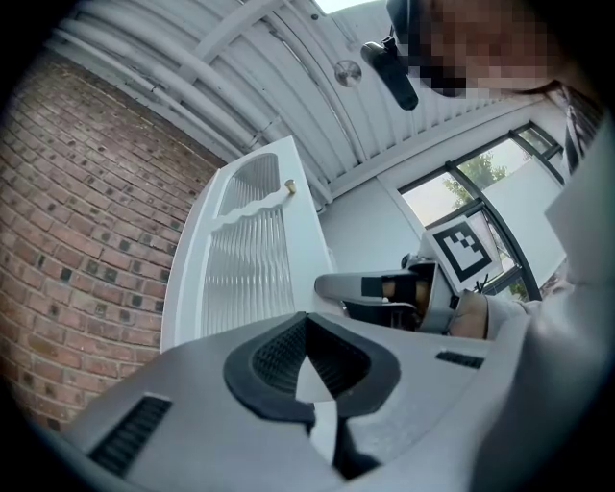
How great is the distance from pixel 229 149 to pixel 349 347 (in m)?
1.32

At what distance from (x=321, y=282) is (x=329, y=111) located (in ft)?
5.53

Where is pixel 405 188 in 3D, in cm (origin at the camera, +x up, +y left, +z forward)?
(76.9, -136.3, 172.4)

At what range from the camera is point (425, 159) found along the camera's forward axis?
1.40m

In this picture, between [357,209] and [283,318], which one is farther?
[357,209]

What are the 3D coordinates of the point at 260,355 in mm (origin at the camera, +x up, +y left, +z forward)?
(-53, 22, 58)

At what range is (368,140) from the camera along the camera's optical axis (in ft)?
4.72

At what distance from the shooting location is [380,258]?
1.32 meters

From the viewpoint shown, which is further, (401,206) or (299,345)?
(401,206)

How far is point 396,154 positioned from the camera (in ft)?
4.82

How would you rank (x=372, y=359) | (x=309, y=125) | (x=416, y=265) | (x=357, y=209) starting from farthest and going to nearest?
(x=357, y=209) → (x=309, y=125) → (x=416, y=265) → (x=372, y=359)

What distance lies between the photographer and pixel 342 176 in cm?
181.6

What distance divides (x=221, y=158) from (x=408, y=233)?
1825mm

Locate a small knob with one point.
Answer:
[289, 188]

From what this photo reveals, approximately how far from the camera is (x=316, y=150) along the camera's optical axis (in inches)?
58.17

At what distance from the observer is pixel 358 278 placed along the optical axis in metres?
0.13

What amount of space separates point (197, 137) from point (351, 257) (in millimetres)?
1758

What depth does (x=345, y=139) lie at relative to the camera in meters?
1.42
